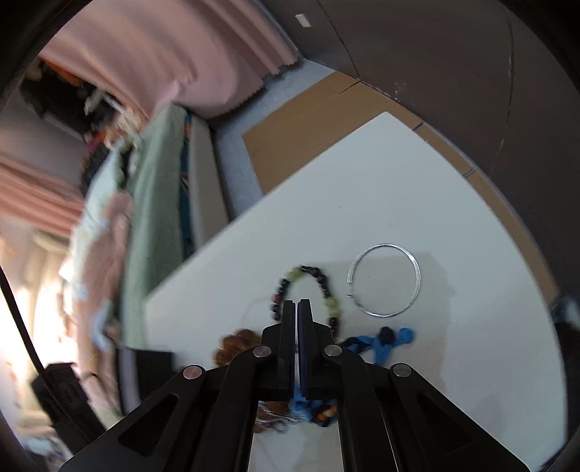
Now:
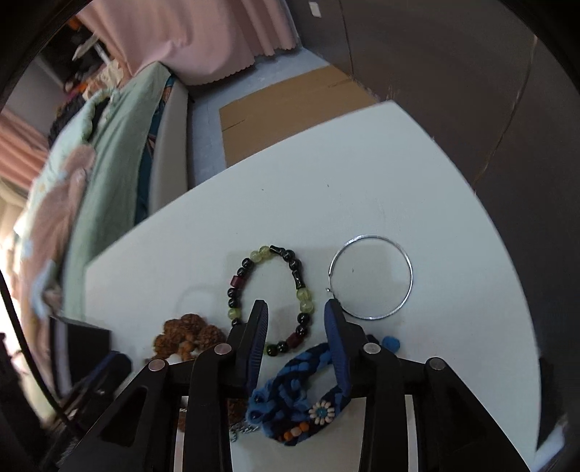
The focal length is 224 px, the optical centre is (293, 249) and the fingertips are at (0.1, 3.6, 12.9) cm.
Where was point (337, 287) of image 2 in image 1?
[358, 292]
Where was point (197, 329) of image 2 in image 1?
[248, 340]
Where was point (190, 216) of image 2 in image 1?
[233, 247]
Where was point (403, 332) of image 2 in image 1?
[417, 324]
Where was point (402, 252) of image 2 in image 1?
[409, 256]
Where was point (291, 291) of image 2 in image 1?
[321, 300]
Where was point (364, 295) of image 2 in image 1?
[380, 296]
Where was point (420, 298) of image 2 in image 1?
[430, 294]
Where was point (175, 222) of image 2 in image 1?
[221, 253]
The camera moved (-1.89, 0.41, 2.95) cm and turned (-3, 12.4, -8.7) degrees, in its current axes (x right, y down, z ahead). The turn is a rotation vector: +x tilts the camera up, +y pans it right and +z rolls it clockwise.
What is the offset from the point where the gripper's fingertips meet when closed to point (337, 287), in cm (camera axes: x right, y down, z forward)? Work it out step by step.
In image 1: (358, 292)
Lens distortion: small
Corrected for the turn = (358, 292) rotated by (3, -12.4, 8.7) degrees = (302, 284)
Parallax in x = 302 - 337 = -35 px
Pixels from centre = 302 - 293 = 9 px
Depth = (focal length * move right - pixels from centre * move ahead) / parallax = (224 * (-1.89) - 9 * 2.95) / (-35) = (-423.36 - 26.55) / (-35) = -449.91 / (-35) = 12.9 cm
Right of the camera = (x - centre x) * depth / focal length = (337 - 293) * 12.9 / 224 = 2.5 cm
Down from the camera = (y - centre y) * depth / focal length = (287 - 249) * 12.9 / 224 = 2.2 cm
Offset = (right, down, depth) - fingertips = (2.5, 2.2, 12.9) - (0.1, 3.6, 12.9) = (2.4, -1.4, 0.0) cm
Between the fingers? maybe
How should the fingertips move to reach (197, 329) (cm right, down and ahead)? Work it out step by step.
In image 1: (248, 340)
Lens distortion: too large to triangulate
Depth by eye ~ 13.4 cm
Right of the camera ~ -6.5 cm
Down from the camera ~ 5.3 cm
Offset = (right, down, depth) - fingertips = (-6.5, 5.3, 13.4) - (0.1, 3.6, 12.9) = (-6.6, 1.7, 0.5) cm
Between the fingers? no
